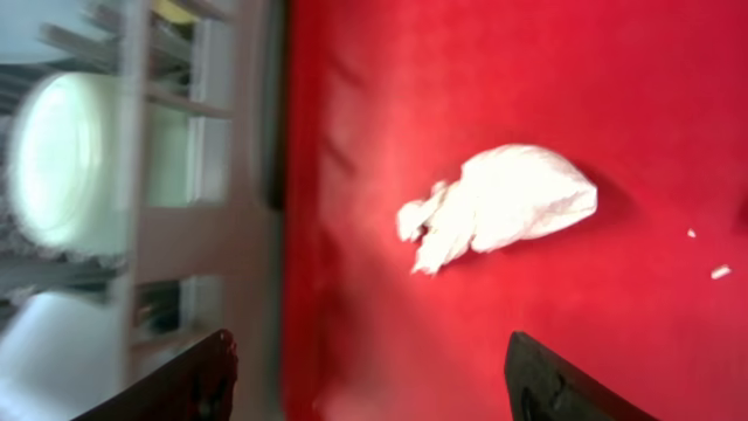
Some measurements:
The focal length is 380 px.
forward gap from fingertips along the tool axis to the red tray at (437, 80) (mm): 139
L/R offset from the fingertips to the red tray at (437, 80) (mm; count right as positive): 35
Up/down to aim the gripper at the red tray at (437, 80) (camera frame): up
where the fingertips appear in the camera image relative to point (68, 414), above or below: above
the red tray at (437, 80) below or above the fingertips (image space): above
